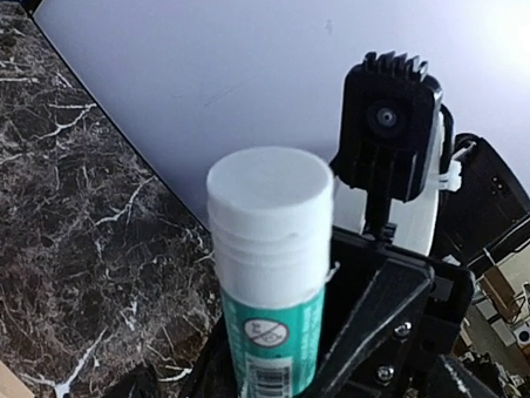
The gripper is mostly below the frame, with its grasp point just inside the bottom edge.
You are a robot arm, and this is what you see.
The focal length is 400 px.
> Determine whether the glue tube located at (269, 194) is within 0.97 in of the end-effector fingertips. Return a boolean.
False
